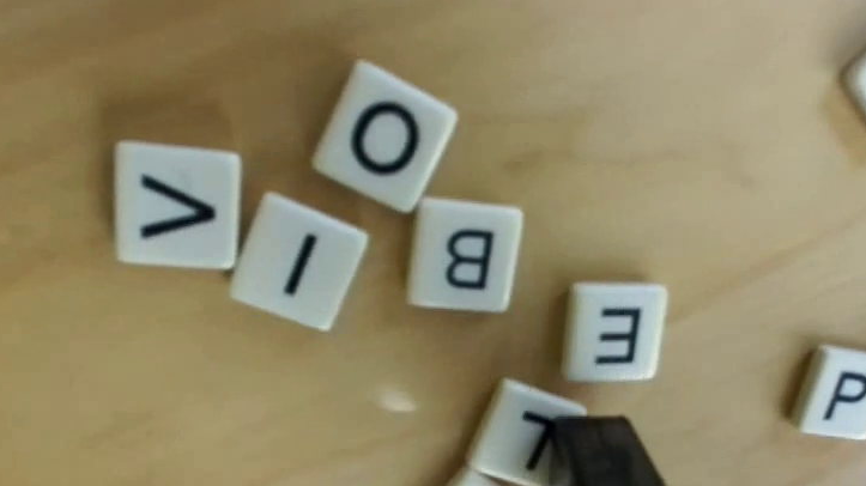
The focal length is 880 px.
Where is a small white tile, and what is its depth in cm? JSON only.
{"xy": [388, 133], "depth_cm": 14.1}
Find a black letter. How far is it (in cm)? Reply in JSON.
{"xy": [462, 235], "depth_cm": 15.0}
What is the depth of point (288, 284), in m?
0.146
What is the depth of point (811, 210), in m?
0.171
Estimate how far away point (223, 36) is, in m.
0.134
